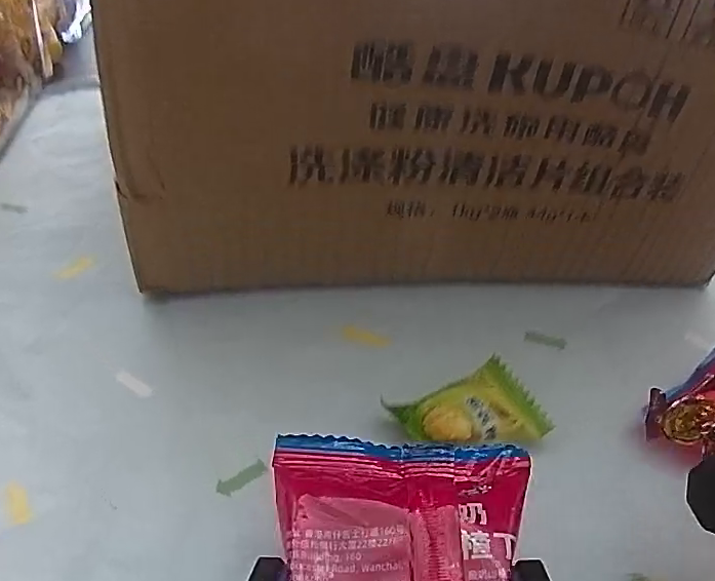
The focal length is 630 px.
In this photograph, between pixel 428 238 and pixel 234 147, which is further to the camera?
pixel 428 238

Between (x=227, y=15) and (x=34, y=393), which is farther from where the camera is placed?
(x=34, y=393)

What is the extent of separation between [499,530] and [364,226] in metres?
0.114

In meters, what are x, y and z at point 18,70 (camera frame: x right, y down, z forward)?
(-0.185, -0.130, 0.300)

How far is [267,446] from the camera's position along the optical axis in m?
0.176

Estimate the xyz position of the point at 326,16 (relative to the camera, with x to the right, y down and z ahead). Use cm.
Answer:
(-0.8, -6.9, 14.8)

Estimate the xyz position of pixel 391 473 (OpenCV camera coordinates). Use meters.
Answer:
(0.007, 0.037, 0.125)

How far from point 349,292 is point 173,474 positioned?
0.089 meters

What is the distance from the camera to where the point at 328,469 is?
0.416 feet

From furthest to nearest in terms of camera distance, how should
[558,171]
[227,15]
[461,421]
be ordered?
[558,171] > [461,421] > [227,15]

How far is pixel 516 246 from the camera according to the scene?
0.215 m

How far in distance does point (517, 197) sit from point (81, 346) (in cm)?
15.1

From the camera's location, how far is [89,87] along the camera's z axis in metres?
0.334

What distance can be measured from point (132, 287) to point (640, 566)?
0.191 m

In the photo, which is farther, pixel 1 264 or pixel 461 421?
pixel 1 264

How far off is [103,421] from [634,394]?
17.4 cm

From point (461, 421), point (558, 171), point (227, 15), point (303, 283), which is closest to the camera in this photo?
point (227, 15)

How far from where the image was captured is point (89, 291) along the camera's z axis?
216 mm

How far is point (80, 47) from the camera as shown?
15.36 inches

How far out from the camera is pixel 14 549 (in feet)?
0.476

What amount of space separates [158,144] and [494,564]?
137mm

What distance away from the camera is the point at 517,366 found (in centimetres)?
20.4

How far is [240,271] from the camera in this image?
0.687ft
